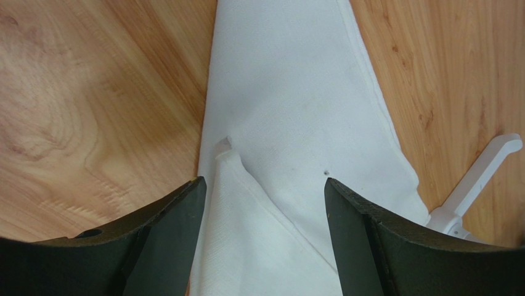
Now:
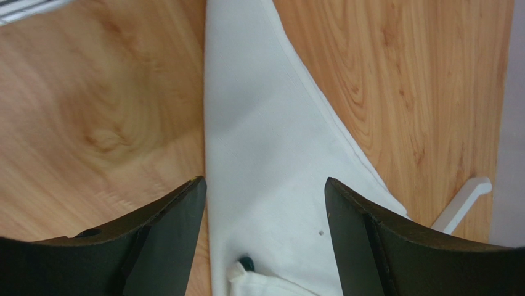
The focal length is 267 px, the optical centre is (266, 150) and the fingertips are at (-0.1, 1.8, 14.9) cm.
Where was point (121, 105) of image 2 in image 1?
[42, 107]
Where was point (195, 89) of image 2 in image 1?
[127, 78]
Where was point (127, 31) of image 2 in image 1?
[27, 21]
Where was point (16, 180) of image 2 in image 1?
out of view
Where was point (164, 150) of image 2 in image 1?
[107, 149]
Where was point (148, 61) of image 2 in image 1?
[62, 54]
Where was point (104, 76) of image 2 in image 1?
[12, 77]
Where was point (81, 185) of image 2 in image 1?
[17, 197]
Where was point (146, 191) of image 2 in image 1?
[97, 194]
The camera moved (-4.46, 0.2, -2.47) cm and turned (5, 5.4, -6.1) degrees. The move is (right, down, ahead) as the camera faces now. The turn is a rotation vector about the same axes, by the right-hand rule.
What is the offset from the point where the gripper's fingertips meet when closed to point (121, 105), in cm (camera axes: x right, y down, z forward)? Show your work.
Match in image 1: (42, 107)
Lens distortion: small
With the camera's turn undone = (42, 107) rotated by (-5, -5.4, 6.1) degrees = (5, 101)
Disparity in x = 5 - 121 = -116 px
Pixels from centre = 5 - 266 = -261 px
Depth = (focal length * move right - pixels from centre * move ahead) / disparity = (267 * (-4.46) - (-261) * (-2.47)) / (-116) = (-1190.82 - 644.67) / (-116) = -1835.49 / (-116) = 15.8 cm
Right of the camera ~ -8.7 cm
Down from the camera ~ -2.7 cm
Offset = (right, down, depth) - fingertips = (-8.7, -2.7, 15.8) - (-0.1, 1.8, 14.9) = (-8.6, -4.5, 0.9) cm
Between the fingers? no
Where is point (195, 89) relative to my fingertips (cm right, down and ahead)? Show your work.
Match in image 1: (127, 78)
Lens distortion: small
With the camera's turn undone = (127, 78) rotated by (-5, -5.4, 6.1) degrees = (105, 83)
Disparity in x = 105 - 195 = -90 px
Pixels from centre = 105 - 266 = -161 px
Depth = (focal length * move right - pixels from centre * move ahead) / disparity = (267 * (-4.46) - (-161) * (-2.47)) / (-90) = (-1190.82 - 397.67) / (-90) = -1588.49 / (-90) = 17.6 cm
Right of the camera = (x - centre x) * depth / focal length = (195 - 266) * 17.6 / 267 = -4.7 cm
Down from the camera = (y - centre y) * depth / focal length = (89 - 150) * 17.6 / 267 = -4.0 cm
Offset = (right, down, depth) - fingertips = (-4.7, -4.0, 17.6) - (-0.1, 1.8, 14.9) = (-4.6, -5.8, 2.7) cm
Between the fingers? no
